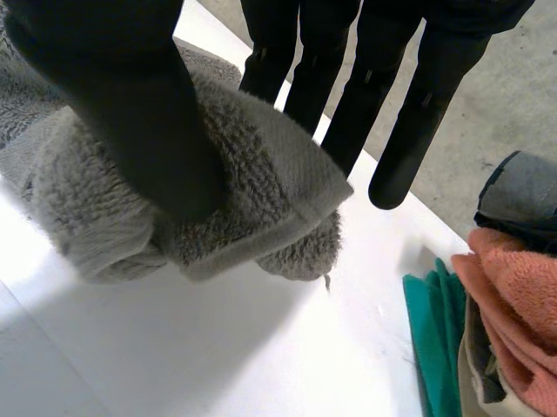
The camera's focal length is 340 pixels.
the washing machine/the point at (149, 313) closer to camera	not in view
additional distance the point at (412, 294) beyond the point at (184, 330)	134 millimeters
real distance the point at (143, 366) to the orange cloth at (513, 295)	176 millimeters
